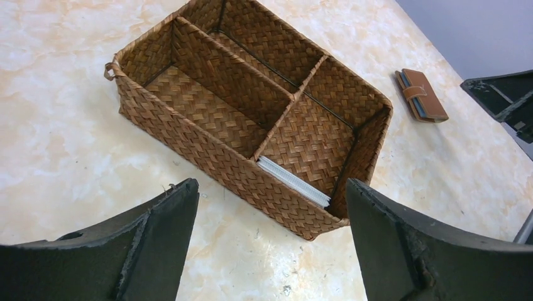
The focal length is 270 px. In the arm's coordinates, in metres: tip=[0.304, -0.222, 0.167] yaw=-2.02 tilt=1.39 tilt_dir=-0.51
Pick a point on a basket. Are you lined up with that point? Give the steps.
Basket: at (189, 134)
Where the gripper would land if it went straight down: (224, 239)
Offset right in the image ≈ -0.049 m
Offset up in the image ≈ 0.077 m
Image right, in the arm's axes = (cos(yaw), sin(yaw)) = (cos(-2.02), sin(-2.02)) = (-0.434, -0.901)
Image up, in the arm's axes = (-sin(yaw), cos(yaw)) = (0.901, -0.434)
Move = offset right * image right + offset up * image up = -0.049 * (-0.434, -0.901) + 0.077 * (0.901, -0.434) = (0.091, 0.011) m
Target = tip + move = (0.304, -0.222) + (0.091, 0.011) = (0.395, -0.211) m
Distance to move = sqrt(0.091^2 + 0.011^2) = 0.092 m
Lined up (within 0.02 m)? 0.092 >= 0.02, so no
